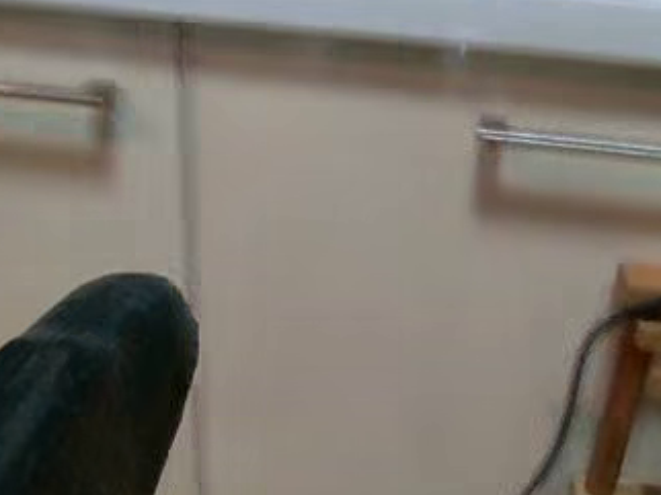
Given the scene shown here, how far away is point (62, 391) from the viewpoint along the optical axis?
7.1 centimetres

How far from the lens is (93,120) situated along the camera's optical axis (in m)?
0.54

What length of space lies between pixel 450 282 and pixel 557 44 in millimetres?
169

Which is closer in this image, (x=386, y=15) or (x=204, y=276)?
(x=386, y=15)

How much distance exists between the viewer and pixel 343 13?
47.3 cm

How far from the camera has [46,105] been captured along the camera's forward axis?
54.2 centimetres

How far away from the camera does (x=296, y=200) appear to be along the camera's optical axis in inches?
21.36

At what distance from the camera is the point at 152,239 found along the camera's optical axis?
57.2 cm

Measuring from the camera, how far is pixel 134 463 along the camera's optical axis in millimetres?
84

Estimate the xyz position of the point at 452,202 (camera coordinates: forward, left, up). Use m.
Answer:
(0.523, -0.078, 0.029)

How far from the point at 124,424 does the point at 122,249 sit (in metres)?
0.51

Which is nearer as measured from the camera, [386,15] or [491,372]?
[386,15]

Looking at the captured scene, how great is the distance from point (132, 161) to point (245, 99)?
0.291ft

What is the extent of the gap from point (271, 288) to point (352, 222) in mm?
76

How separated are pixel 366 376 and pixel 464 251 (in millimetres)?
120

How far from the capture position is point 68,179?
0.56 metres

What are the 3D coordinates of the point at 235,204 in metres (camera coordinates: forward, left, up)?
(0.551, 0.061, 0.028)

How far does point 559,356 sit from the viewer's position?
55.6 cm

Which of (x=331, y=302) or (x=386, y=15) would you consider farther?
(x=331, y=302)

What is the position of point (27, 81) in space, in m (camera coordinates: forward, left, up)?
(0.539, 0.188, 0.104)

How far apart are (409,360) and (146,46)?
266 mm
